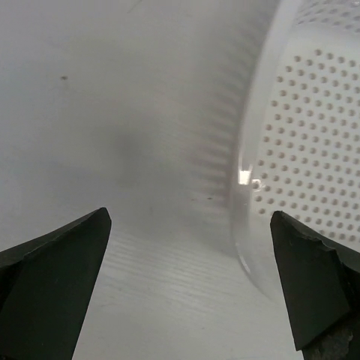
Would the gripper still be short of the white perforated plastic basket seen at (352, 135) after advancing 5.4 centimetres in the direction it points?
yes

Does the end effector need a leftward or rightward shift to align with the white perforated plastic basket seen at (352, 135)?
right

